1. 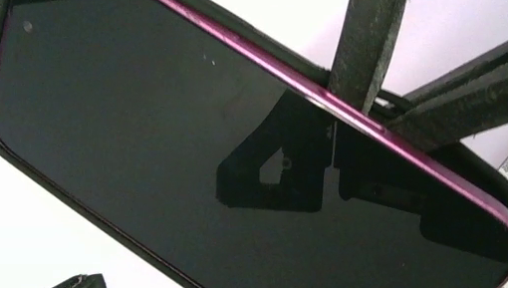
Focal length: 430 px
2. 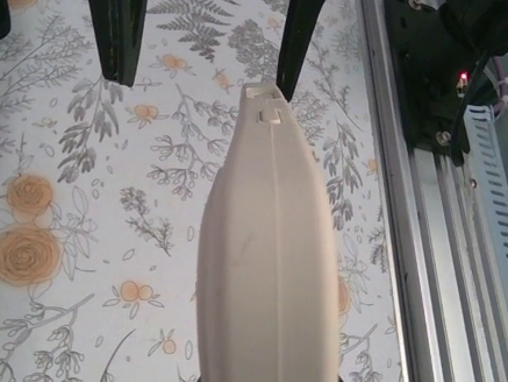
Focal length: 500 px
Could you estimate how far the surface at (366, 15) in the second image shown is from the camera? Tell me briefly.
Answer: 54.1 centimeters, roughly.
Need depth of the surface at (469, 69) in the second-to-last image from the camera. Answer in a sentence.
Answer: That's 10.5 centimeters.
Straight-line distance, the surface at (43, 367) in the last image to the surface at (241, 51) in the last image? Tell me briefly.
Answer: Approximately 29.8 centimeters.
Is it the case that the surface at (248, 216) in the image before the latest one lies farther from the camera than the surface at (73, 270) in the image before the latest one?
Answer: No
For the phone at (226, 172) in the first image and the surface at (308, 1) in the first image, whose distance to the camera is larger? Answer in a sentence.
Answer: The farther one is the surface at (308, 1) in the first image.
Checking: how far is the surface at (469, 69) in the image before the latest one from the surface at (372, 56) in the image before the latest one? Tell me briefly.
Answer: ~3.1 centimeters
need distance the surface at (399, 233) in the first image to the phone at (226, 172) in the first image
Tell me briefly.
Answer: Somewhere around 4.6 centimeters.
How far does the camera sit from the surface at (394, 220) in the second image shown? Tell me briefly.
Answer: About 42.4 centimeters from the camera.
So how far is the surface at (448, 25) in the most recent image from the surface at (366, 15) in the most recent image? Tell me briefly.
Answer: ~10.6 centimeters
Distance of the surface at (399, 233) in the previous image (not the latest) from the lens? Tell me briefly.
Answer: Approximately 10.0 centimeters.
